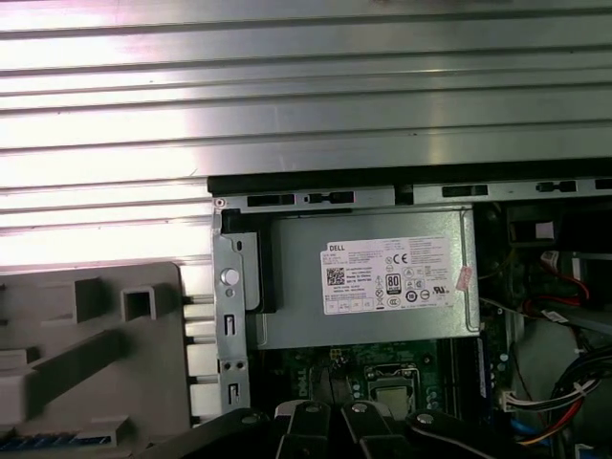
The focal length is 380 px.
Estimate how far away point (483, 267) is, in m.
0.376
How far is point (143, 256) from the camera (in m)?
0.378
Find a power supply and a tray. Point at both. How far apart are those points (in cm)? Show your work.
Power supply: at (373, 287), depth ≈ 22.3 cm
Tray: at (87, 363), depth ≈ 31.2 cm
Difference in the image plane ≈ 23.5 cm
Depth difference = 31.2 - 22.3 = 8.9 cm
Straight-line distance = √(difference in the image plane² + depth difference²) = √(23.5² + 8.9²) = 25.1 cm
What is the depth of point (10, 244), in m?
0.376
